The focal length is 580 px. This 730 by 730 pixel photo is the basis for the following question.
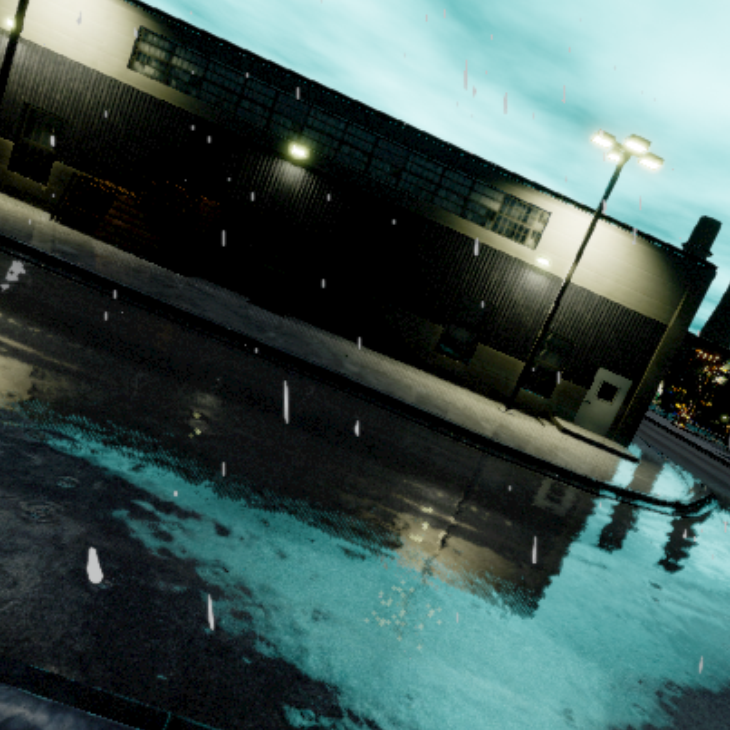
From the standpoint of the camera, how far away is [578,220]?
21.3m

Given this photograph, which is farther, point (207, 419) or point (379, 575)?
point (207, 419)

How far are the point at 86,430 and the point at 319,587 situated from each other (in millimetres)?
3452

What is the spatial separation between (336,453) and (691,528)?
11336 mm

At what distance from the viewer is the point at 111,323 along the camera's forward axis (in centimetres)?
1205

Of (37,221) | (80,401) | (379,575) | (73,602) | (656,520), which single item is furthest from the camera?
(37,221)

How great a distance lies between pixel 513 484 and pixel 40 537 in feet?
30.6

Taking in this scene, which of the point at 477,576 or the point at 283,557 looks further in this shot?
the point at 477,576

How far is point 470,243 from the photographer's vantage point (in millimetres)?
21852

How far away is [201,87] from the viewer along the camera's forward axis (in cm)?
2229

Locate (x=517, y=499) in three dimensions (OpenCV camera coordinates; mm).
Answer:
(3084, 2711, 11204)

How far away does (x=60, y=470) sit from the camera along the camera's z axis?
240 inches

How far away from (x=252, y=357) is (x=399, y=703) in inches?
401

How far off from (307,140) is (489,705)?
2081 centimetres

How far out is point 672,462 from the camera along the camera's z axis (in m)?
25.3

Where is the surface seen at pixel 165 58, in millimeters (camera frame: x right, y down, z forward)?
(-6929, -10832, 22300)

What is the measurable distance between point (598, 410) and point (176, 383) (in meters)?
17.6

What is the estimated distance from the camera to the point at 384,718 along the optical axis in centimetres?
428

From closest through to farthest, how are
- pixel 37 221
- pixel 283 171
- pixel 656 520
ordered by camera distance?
pixel 656 520, pixel 37 221, pixel 283 171

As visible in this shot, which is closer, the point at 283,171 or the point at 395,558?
the point at 395,558

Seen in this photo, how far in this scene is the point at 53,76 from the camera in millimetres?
22645

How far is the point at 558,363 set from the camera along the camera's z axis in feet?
72.9

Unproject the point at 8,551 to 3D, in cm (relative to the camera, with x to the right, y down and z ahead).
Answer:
(-268, 144, 467)
